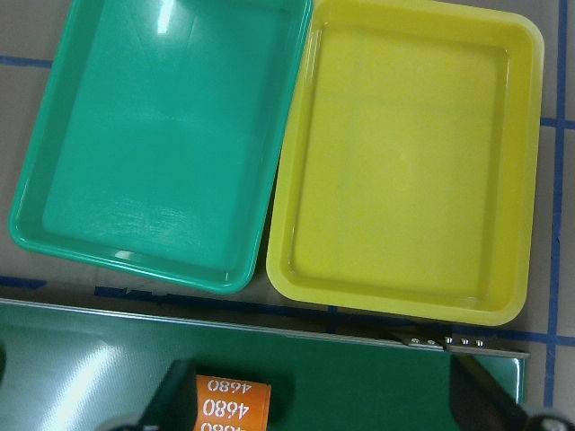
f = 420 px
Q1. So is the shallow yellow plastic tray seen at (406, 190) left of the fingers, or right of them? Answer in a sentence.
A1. Compared with the jaws, the shallow yellow plastic tray seen at (406, 190) is off to the right.

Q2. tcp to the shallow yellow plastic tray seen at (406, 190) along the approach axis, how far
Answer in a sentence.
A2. The approach-axis offset between the TCP and the shallow yellow plastic tray seen at (406, 190) is 29.6 cm.

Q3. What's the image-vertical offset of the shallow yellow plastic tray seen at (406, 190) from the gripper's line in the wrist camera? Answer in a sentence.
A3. The gripper's vertical error to the shallow yellow plastic tray seen at (406, 190), expressed in its own frame, is 5.2 cm up.

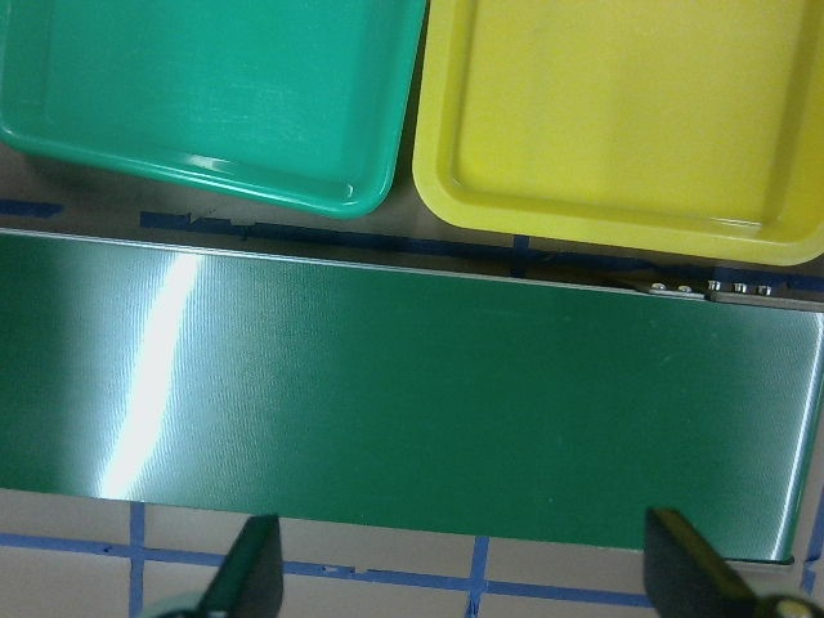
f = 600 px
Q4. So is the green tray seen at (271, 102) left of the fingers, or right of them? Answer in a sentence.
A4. Compared with the jaws, the green tray seen at (271, 102) is off to the left.

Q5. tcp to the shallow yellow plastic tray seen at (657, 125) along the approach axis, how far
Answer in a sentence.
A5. The approach-axis offset between the TCP and the shallow yellow plastic tray seen at (657, 125) is 23.0 cm.

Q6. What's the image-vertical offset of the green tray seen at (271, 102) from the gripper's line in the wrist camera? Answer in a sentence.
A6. The gripper's vertical error to the green tray seen at (271, 102), expressed in its own frame, is 16.2 cm up.

